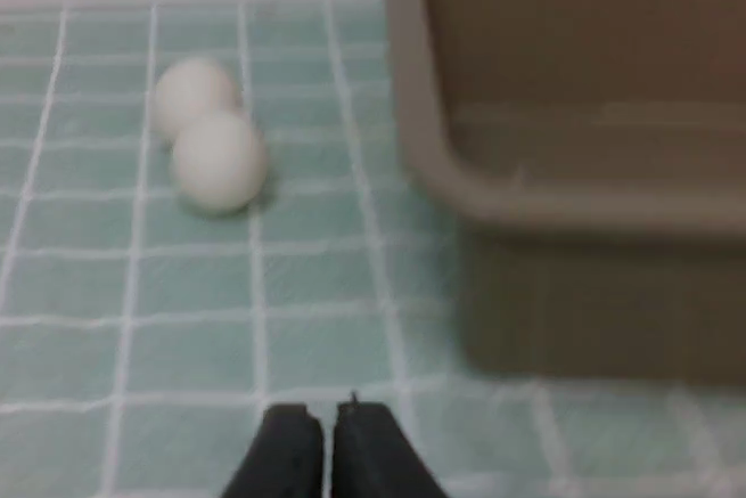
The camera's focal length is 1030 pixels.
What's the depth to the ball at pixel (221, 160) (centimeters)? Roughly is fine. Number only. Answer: 40
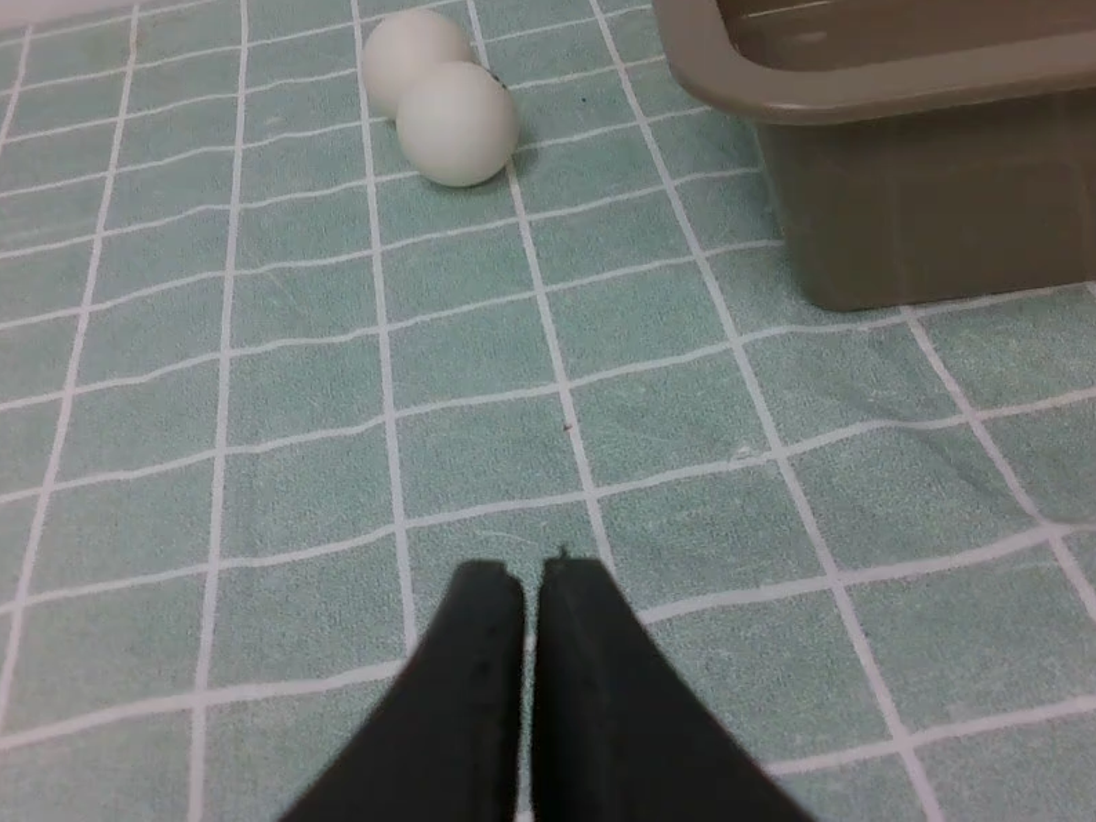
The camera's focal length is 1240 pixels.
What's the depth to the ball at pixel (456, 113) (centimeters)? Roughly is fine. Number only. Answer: 39
